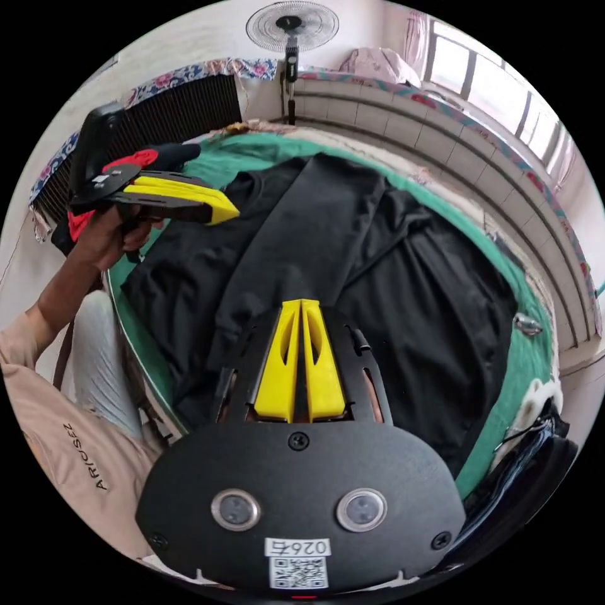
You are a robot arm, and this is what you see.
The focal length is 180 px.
Prompt: The spot at (154, 311) and the spot at (330, 217): which is further from the camera?
Response: The spot at (330, 217)

Prompt: How far off is the spot at (311, 430) from the spot at (307, 254)? A rough figure will do. Spell it out.
Response: Twenty-six centimetres

Prompt: Could you estimate how far the spot at (225, 378) is from the camera? A rough figure will do. Spell it out.
Response: Seven centimetres

Prompt: How far does the camera sit from the spot at (307, 254)? A rough figure will do. Spell it out.
Response: Twenty-eight centimetres

Prompt: Work out how far the spot at (415, 214) is from the camera's viewpoint. A rough figure will do. Spell it out.
Response: Thirty centimetres

Prompt: How much distance lies between the spot at (154, 311) and the spot at (225, 378), point to point? A rough figure will do. Spell it out.
Response: Twenty-six centimetres

Prompt: How far off is the spot at (311, 430) from whoever took this picture? A rough figure will do. Spell it out.
Response: Five centimetres

